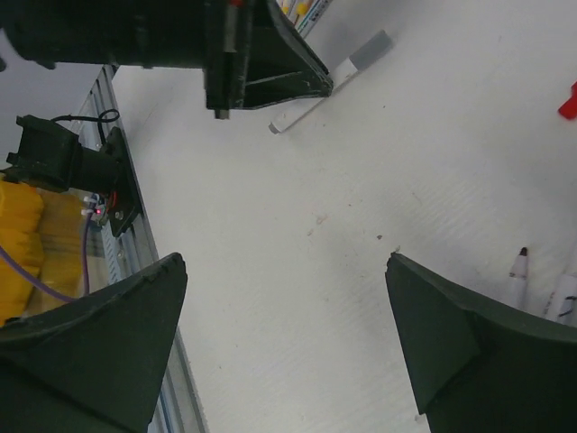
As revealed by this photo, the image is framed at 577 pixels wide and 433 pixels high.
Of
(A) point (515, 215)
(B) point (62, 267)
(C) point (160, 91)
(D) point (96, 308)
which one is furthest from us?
(B) point (62, 267)

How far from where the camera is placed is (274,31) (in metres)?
0.221

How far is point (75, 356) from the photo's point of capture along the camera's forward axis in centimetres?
7.1

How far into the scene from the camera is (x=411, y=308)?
0.390 ft

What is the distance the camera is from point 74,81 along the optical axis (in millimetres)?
708

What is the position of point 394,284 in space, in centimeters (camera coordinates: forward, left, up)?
(13.7, -4.1, -2.6)

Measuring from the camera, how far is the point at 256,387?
0.287 m

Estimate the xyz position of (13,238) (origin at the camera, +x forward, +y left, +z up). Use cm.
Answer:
(71.2, 56.8, -4.0)

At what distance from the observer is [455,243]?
21.0cm

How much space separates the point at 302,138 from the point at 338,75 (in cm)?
6.0

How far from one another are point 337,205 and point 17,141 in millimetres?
797

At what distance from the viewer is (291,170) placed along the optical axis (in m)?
0.310

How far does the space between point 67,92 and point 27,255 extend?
343mm

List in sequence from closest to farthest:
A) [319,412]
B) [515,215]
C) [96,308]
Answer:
[96,308]
[515,215]
[319,412]

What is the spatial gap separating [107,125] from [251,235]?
0.457 metres

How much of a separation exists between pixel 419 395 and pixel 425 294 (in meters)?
0.034

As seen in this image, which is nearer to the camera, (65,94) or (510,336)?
(510,336)

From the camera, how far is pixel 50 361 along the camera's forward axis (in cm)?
6.4

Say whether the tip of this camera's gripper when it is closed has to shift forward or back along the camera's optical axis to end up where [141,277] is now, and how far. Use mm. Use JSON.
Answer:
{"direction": "back", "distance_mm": 40}

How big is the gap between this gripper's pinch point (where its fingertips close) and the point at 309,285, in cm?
13.0

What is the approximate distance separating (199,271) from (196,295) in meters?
0.025

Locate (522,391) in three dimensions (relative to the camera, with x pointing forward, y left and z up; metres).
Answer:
(0.064, -0.043, -0.032)

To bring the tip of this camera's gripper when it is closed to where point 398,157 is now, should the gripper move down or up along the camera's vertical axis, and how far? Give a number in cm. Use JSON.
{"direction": "up", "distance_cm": 6.1}

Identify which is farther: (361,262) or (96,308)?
(361,262)

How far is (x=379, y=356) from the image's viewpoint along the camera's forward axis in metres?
0.227

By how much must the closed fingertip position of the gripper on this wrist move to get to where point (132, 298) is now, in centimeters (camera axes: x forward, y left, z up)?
(-5.2, 4.3, -0.5)

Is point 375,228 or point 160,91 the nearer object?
point 375,228
